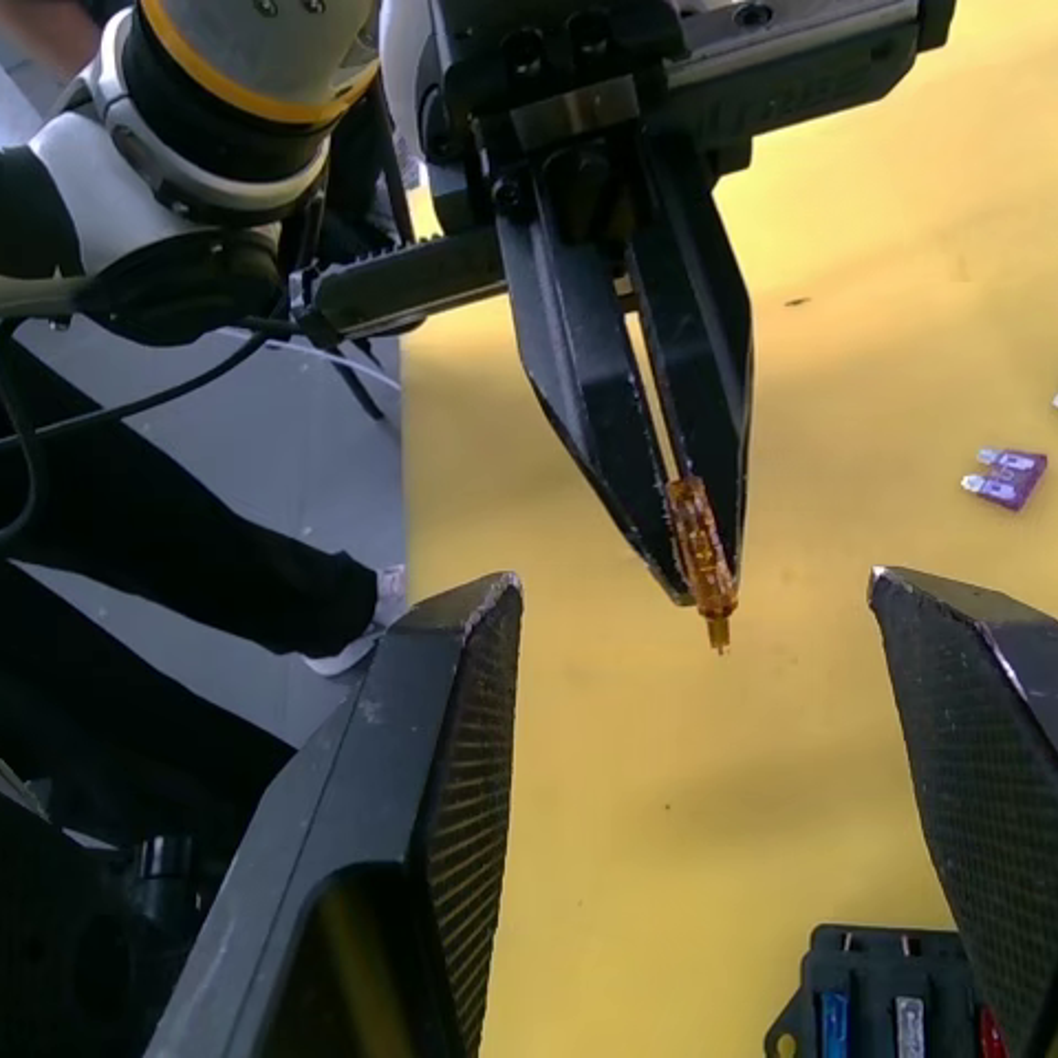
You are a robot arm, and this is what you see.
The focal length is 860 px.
Which side of centre, left or right, is the only one the purple fuse is present in?
right
To lose sight of the purple fuse as quickly as possible by panning, which way should the camera go, left or right?
left
